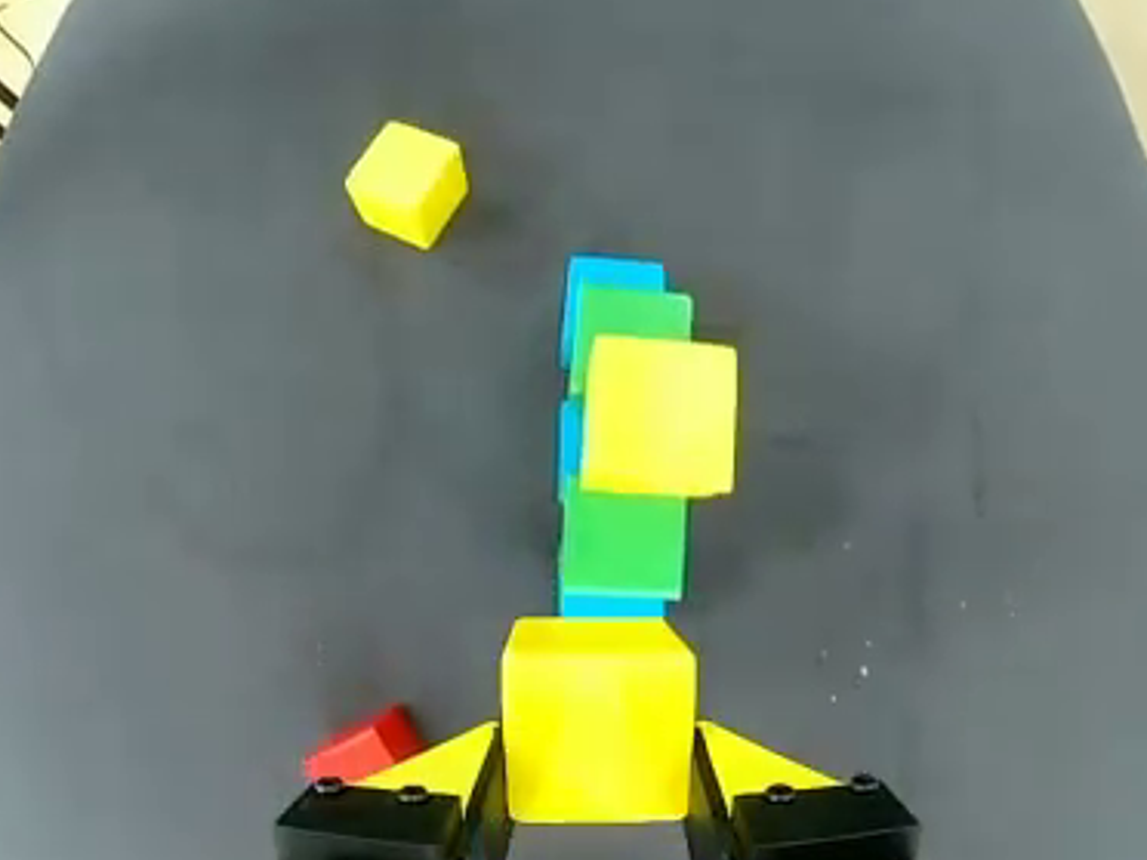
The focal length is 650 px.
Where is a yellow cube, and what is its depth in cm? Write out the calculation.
Pixel: (658, 423)
Opposite edges: (655, 496), (664, 339)
Apparent size = sqrt((664 - 655)**2 + (496 - 339)**2) = 157 px
Real size ~ 3.2 cm
Distance from the camera = focal length * real size / apparent size = 650 * 3.2 / 157 = 13.2 cm
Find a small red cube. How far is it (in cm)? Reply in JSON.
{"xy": [386, 741], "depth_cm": 18.1}
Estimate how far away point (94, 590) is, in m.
0.195
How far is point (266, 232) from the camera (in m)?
0.211
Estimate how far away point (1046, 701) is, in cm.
22.7
